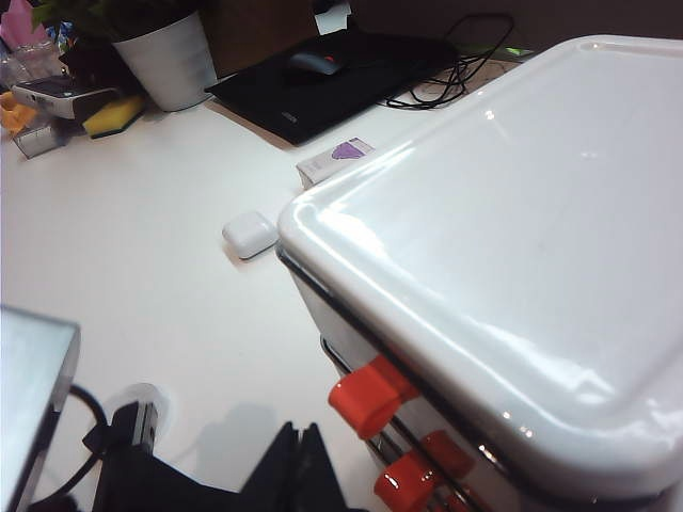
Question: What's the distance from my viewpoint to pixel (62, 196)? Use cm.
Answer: about 71.5 centimetres

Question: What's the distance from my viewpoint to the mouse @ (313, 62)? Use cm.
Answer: about 72.8 centimetres

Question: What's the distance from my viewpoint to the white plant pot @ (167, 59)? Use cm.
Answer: about 84.2 centimetres

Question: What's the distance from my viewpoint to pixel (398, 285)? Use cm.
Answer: about 12.6 centimetres

